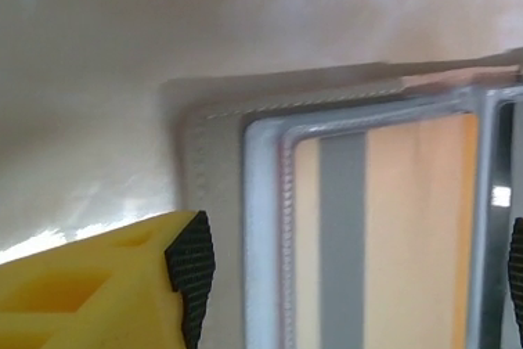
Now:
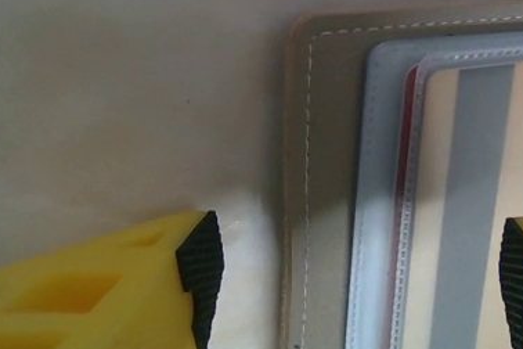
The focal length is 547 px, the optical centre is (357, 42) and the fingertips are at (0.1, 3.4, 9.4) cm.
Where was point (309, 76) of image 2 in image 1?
[200, 151]
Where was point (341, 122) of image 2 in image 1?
[227, 185]
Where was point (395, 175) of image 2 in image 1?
[274, 225]
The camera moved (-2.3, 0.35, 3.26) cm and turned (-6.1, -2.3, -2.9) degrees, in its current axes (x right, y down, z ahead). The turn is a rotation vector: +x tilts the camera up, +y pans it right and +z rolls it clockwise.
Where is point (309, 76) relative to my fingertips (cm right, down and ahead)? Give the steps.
In image 1: (200, 151)
Lens distortion: small
Without the rotation = (200, 151) rotated by (6.1, 2.3, 2.9) degrees = (222, 83)
Parallax in x = 222 − 309 = -87 px
Pixels from centre = 222 − 357 = -135 px
Depth = (focal length × move right − pixels from centre × move ahead) / parallax = (547 × (-2.3) − (-135) × 3.26) / (-87) = (-1258.1 − (-440.1)) / (-87) = -818 / (-87) = 9.4 cm
Right of the camera = (x − centre x) × depth / focal length = (309 − 357) × 9.4 / 547 = -0.8 cm
Down from the camera = (y − centre y) × depth / focal length = (76 − 42) × 9.4 / 547 = 0.6 cm
From the fingertips = (right, down, depth) − fingertips = (-0.8, 0.6, 9.4) − (0.1, 3.4, 9.4) = (-0.9, -2.8, 0.0) cm
Between the fingers? no
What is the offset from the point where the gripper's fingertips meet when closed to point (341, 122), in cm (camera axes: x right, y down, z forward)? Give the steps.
In image 1: (227, 185)
Lens distortion: small
Without the rotation = (227, 185) rotated by (6.1, 2.3, 2.9) degrees = (247, 117)
Parallax in x = 247 − 341 = -94 px
Pixels from centre = 247 − 357 = -110 px
Depth = (focal length × move right − pixels from centre × move ahead) / parallax = (547 × (-2.3) − (-110) × 3.26) / (-94) = (-1258.1 − (-358.6)) / (-94) = -899.5 / (-94) = 9.6 cm
Right of the camera = (x − centre x) × depth / focal length = (341 − 357) × 9.6 / 547 = -0.3 cm
Down from the camera = (y − centre y) × depth / focal length = (122 − 42) × 9.6 / 547 = 1.4 cm
From the fingertips = (right, down, depth) − fingertips = (-0.3, 1.4, 9.6) − (0.1, 3.4, 9.4) = (-0.4, -2.0, 0.2) cm
Between the fingers? maybe
